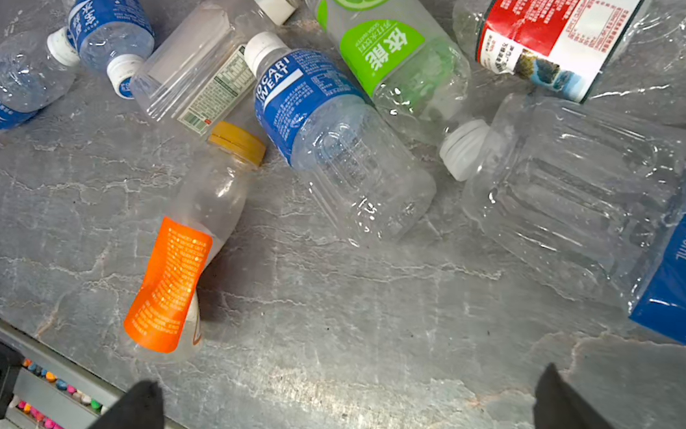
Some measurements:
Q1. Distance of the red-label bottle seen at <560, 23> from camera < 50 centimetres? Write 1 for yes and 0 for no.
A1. 1

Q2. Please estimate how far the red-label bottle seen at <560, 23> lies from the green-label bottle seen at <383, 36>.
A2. 9.4 centimetres

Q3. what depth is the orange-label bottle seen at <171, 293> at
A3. 28.6 centimetres

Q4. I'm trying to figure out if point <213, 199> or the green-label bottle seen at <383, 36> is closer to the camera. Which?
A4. The green-label bottle seen at <383, 36>

